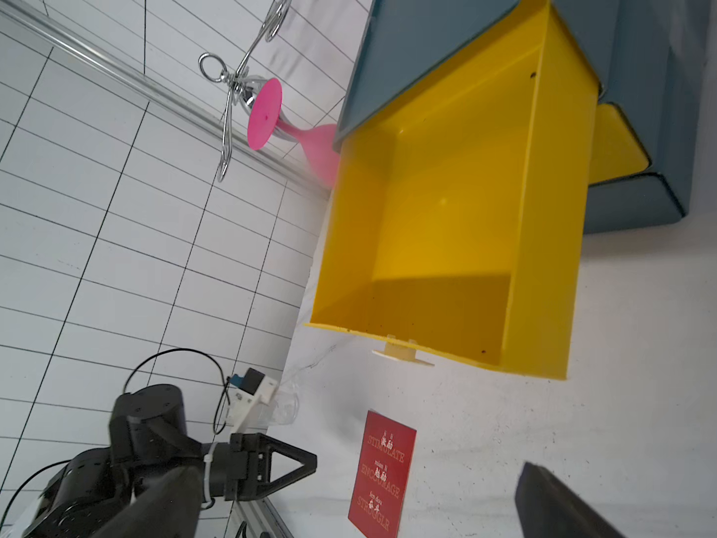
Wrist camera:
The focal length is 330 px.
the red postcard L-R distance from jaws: Right by 2 cm
